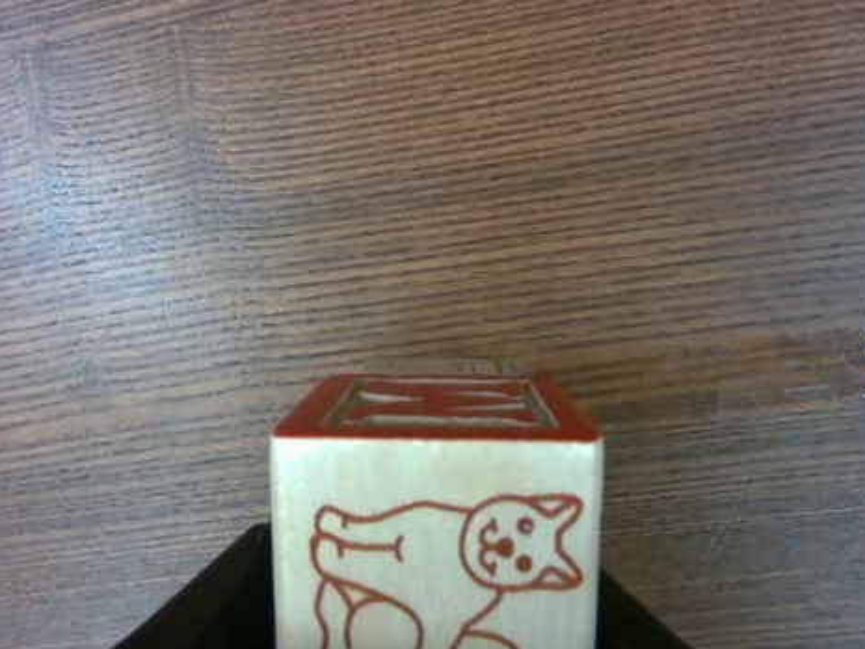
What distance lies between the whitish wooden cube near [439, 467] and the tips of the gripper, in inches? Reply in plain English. My estimate: 1.7 inches.
